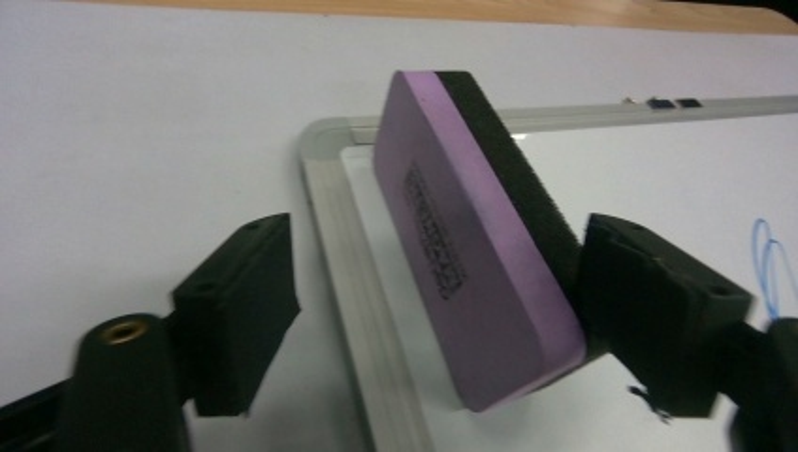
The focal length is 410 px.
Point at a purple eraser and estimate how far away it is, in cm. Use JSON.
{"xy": [503, 317], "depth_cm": 10.4}
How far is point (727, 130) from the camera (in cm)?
26.0
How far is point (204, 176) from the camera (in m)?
0.171
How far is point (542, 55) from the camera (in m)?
0.284
